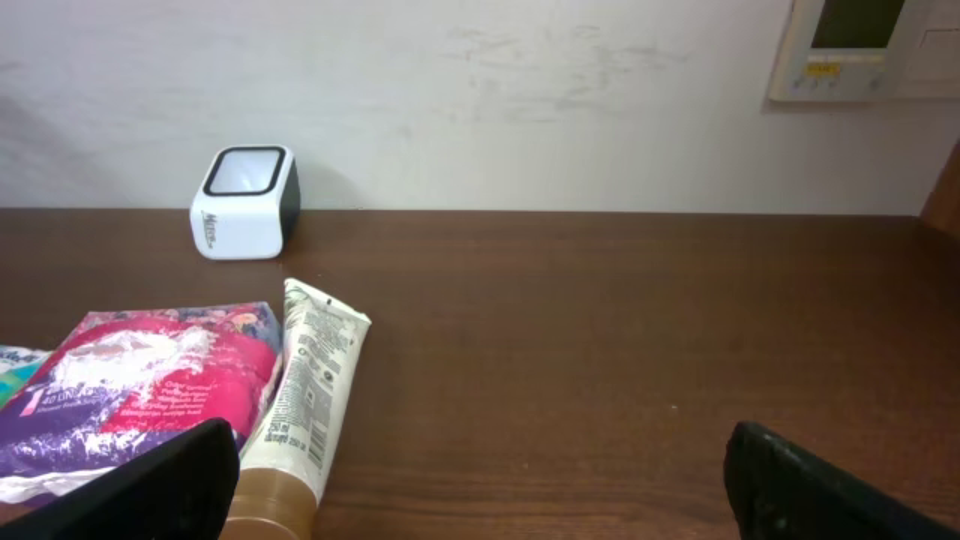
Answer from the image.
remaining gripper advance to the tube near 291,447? 10.8 centimetres.
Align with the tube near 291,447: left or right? Left.
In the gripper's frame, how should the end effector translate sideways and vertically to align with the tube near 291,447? Left 9.1 centimetres, down 10.9 centimetres.
